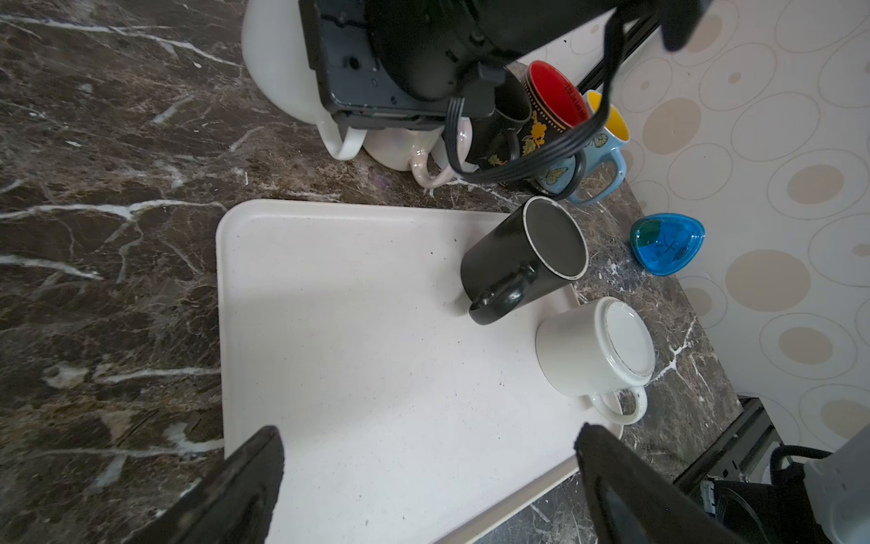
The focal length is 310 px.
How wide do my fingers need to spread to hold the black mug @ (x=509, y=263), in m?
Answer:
0.073 m.
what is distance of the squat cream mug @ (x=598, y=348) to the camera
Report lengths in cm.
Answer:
27.7 cm.
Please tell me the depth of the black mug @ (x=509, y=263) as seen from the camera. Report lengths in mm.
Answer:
274 mm.
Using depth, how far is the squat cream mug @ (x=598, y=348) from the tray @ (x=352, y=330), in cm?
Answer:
22.0 cm.
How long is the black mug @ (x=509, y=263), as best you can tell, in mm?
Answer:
124 mm.
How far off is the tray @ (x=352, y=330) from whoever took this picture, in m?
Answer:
0.251 m.
